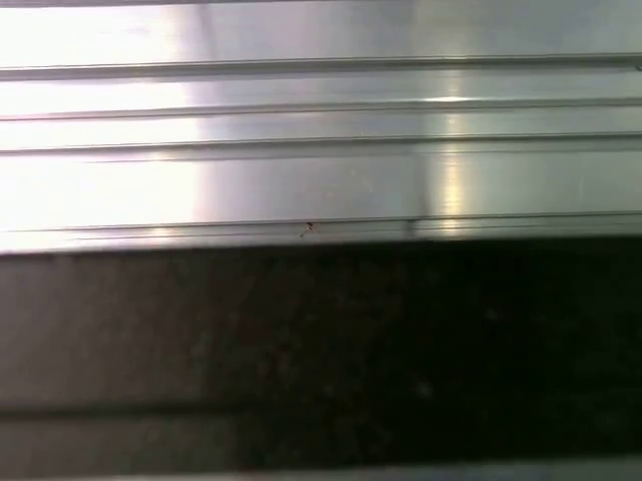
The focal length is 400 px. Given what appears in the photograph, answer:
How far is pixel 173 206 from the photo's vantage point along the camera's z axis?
0.192 metres

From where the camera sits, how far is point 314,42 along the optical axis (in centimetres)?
18.9

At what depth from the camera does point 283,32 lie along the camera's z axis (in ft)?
0.621

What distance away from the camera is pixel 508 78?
191 mm

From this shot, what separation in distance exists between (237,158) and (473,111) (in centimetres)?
11.7

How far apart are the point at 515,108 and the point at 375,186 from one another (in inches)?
3.05

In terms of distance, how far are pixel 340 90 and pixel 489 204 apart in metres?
0.091

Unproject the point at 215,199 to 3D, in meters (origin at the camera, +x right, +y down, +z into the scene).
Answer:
(-0.051, -0.022, 0.192)

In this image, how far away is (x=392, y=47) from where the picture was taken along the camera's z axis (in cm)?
19.0

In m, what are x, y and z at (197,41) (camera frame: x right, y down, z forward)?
(-0.060, -0.098, 0.188)

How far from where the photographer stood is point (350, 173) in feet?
0.634

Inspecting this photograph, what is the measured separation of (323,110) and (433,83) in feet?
0.180

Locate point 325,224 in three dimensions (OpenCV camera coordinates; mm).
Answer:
(2, -10, 193)

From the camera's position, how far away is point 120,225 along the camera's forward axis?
0.192m

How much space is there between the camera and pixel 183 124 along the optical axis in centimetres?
18.9

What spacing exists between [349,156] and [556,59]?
0.112 m

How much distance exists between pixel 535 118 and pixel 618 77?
4.6cm

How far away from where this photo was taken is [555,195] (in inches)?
7.62
